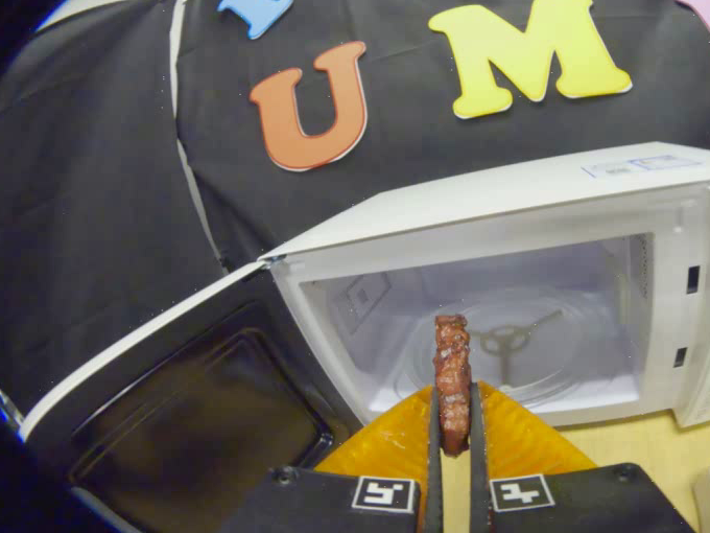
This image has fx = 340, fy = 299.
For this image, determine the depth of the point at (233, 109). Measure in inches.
The point at (233, 109) sits about 29.9 inches away.
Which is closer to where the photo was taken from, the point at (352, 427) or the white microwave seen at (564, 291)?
the point at (352, 427)
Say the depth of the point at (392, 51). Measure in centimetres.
Approximately 56.1 centimetres.
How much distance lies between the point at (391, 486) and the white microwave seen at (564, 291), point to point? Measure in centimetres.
Best guess: 45.9 centimetres.
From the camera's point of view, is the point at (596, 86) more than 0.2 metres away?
yes
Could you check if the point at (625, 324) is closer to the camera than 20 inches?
yes
